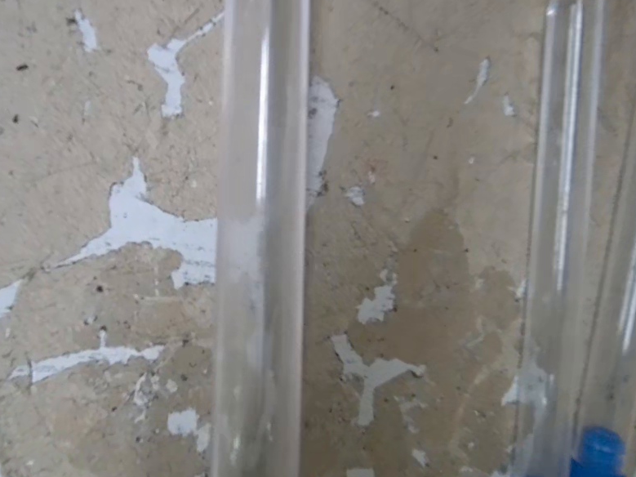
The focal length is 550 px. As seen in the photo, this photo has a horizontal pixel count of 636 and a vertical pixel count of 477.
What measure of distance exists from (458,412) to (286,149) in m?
0.09

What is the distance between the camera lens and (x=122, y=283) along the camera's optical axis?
0.414ft

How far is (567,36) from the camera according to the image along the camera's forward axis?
17.7 centimetres

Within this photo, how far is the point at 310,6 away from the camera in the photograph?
5.52 inches

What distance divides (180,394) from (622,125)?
15.7 centimetres

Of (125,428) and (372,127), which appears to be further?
(372,127)

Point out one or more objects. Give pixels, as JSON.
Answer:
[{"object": "clear test tube", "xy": [265, 142]}]

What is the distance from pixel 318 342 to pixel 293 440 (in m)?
0.03

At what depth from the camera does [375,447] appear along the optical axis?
0.16 m

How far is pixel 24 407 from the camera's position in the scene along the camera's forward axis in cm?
11.9

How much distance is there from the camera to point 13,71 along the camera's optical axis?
111 millimetres

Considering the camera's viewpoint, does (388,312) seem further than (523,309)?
No

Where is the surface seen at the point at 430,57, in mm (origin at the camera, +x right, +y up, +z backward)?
(29, 46, -157)

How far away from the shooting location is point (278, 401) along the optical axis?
0.15 metres

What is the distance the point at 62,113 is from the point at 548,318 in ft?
0.51

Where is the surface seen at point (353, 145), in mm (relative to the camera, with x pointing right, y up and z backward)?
(8, 23, -149)

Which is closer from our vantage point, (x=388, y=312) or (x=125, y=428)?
(x=125, y=428)

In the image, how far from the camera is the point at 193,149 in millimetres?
131
